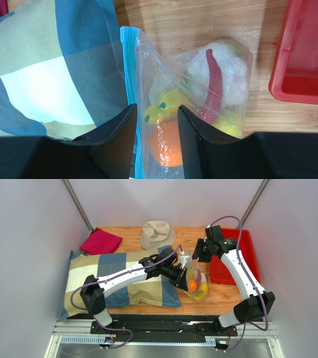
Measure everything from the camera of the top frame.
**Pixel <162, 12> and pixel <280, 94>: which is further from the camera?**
pixel <162, 12>

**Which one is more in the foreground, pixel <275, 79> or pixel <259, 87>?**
pixel <275, 79>

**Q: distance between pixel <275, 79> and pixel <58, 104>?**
37.7 centimetres

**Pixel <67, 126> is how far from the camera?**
35.4 centimetres

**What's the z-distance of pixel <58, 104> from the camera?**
31.5 centimetres

